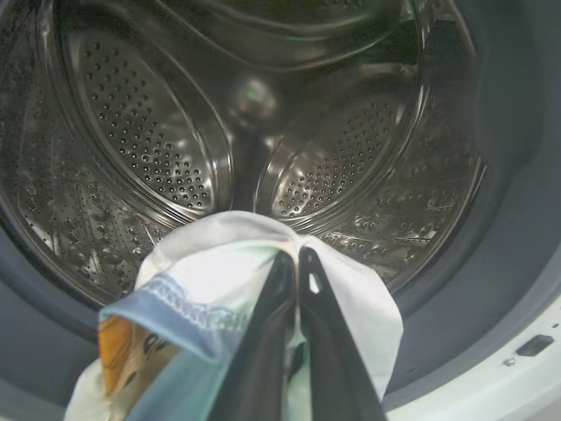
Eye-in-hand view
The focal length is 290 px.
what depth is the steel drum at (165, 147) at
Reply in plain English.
It's roughly 46.5 centimetres from the lens.

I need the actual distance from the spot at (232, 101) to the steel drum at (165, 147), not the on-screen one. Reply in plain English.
~13.6 centimetres

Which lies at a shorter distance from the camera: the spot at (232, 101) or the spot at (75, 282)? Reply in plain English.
the spot at (75, 282)

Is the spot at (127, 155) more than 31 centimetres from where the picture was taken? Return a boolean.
true

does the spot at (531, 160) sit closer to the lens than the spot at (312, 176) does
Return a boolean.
true

